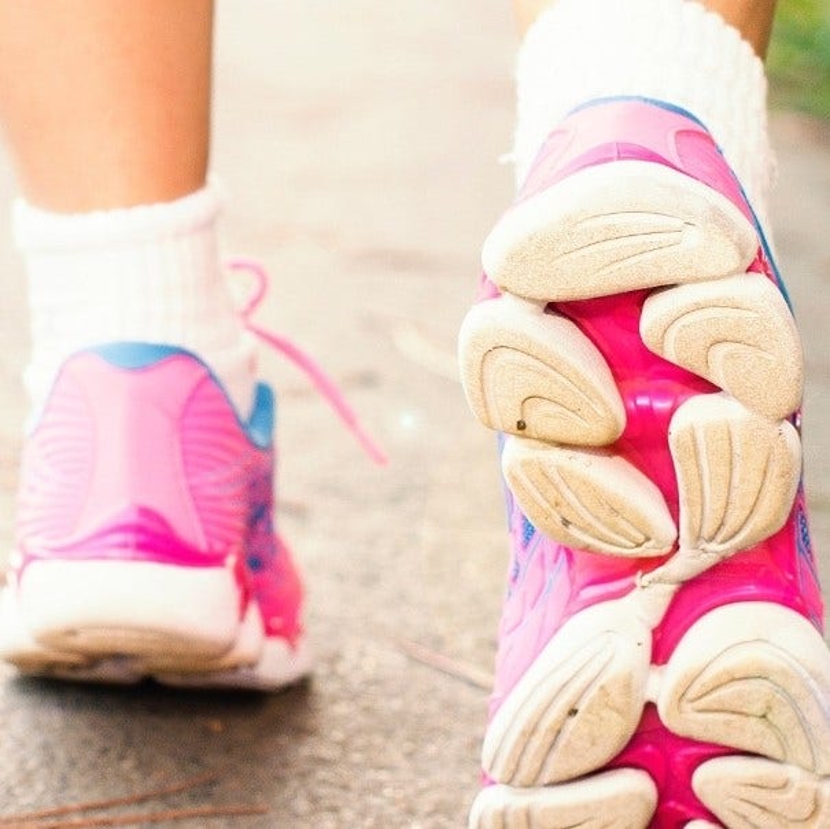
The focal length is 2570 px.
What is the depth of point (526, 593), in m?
0.689
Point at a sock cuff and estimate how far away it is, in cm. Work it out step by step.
Pixel: (114, 223)
Endpoints: (15, 234), (221, 209)
Size in pixels = √((221 − 15)² + (234 − 209)²) = 208 px
Actual size ≈ 6.6 cm
Distance from the camera = focal length × actual size / size in pixels = 2570 × 6.6 / 208 = 81.5 cm
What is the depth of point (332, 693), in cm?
85.0
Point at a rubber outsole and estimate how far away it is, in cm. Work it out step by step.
Pixel: (630, 514)
Endpoints: (619, 168), (690, 826)
Size in pixels = √((690 − 619)² + (826 − 168)²) = 662 px
Actual size ≈ 16.7 cm
Distance from the camera = focal length × actual size / size in pixels = 2570 × 16.7 / 662 = 64.8 cm
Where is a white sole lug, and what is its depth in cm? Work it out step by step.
Pixel: (616, 235)
Endpoints: (482, 251), (748, 221)
Size in pixels = √((748 − 482)² + (251 − 221)²) = 268 px
Actual size ≈ 6.5 cm
Distance from the camera = focal length × actual size / size in pixels = 2570 × 6.5 / 268 = 62.3 cm
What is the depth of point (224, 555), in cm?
79.9
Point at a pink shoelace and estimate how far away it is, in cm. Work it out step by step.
Pixel: (302, 360)
Endpoints: (228, 264), (382, 464)
Size in pixels = √((382 − 228)² + (464 − 264)²) = 252 px
Actual size ≈ 9.1 cm
Distance from the camera = focal length × actual size / size in pixels = 2570 × 9.1 / 252 = 92.8 cm
